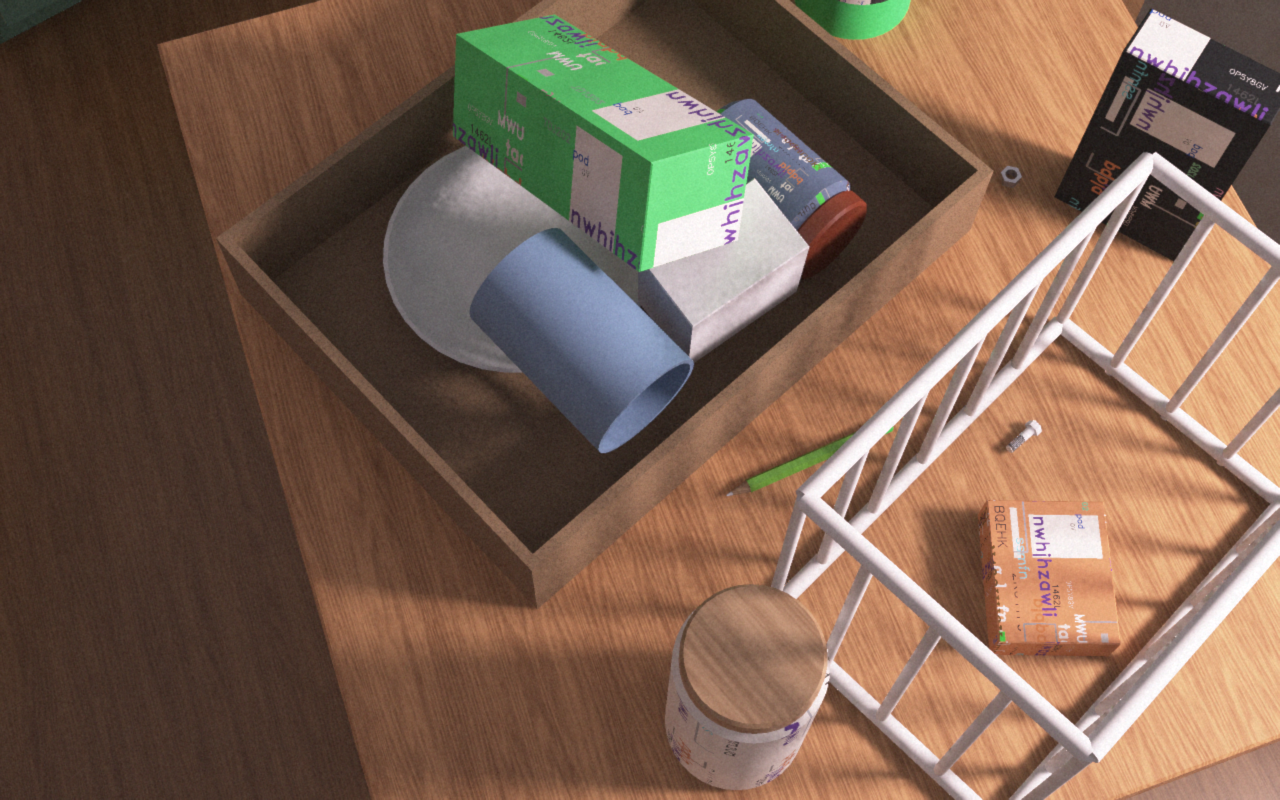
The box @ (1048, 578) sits 974 millimetres from the camera.
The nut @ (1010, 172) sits 1124 millimetres from the camera.
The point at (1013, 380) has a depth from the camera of 1051 millimetres.
